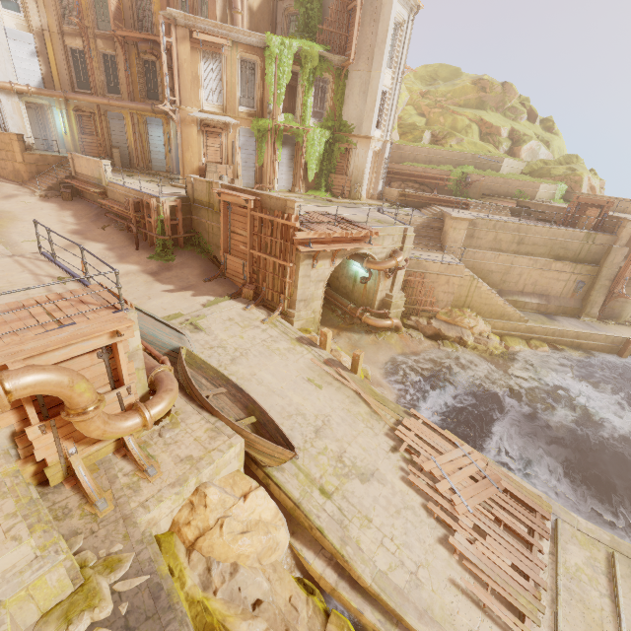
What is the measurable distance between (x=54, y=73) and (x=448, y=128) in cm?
3468

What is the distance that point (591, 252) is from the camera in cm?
2161

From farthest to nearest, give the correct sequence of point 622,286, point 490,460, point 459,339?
point 622,286, point 459,339, point 490,460

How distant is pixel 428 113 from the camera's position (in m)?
34.8

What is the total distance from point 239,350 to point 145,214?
10331mm

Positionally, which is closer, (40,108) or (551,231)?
(551,231)

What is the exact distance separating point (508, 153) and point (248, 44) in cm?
2719

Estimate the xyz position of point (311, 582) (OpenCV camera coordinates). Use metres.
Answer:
(-0.11, 6.83, 8.08)

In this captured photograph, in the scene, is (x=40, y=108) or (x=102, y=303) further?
(x=40, y=108)

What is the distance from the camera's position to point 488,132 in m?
32.5

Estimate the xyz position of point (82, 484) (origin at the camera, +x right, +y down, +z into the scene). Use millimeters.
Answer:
(-4945, 3586, 6691)

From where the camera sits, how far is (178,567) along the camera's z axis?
668cm

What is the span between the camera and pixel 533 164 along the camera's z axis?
98.8 feet

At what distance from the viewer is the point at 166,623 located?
200 inches

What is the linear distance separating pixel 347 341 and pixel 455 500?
33.6 ft

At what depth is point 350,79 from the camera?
73.6 ft

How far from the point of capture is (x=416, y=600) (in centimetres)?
761

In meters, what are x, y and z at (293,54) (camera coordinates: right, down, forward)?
(-1.44, -16.93, 20.48)

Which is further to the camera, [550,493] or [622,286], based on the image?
[622,286]

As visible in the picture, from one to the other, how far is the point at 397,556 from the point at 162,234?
1777 centimetres

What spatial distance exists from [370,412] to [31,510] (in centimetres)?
983

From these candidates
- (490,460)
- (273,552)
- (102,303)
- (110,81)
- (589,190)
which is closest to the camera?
(102,303)

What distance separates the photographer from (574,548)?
31.7 ft
